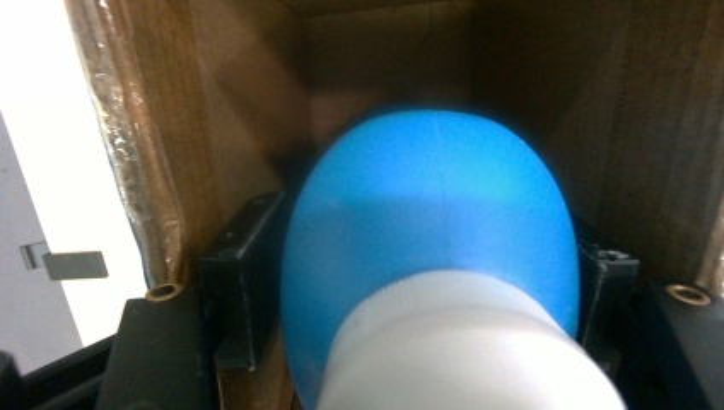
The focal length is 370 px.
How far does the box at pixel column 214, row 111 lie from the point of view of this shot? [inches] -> 3.4 inches or so.
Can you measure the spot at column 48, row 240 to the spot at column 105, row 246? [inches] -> 1.7 inches
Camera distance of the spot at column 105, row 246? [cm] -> Roughly 27.3 centimeters from the viewpoint.
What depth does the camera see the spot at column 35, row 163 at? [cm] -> I'd estimate 25.4 centimeters.
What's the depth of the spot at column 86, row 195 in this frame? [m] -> I'd say 0.260 meters.
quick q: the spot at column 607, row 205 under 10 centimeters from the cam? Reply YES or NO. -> YES
